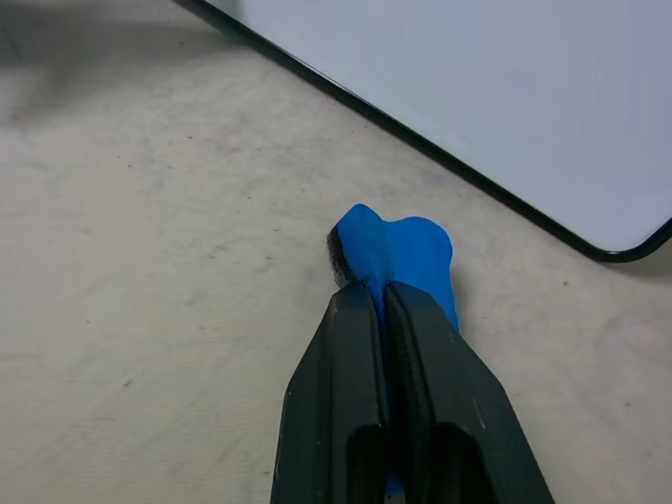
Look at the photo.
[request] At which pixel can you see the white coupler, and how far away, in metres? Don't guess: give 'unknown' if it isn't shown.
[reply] unknown
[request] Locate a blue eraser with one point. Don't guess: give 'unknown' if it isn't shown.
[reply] (396, 249)
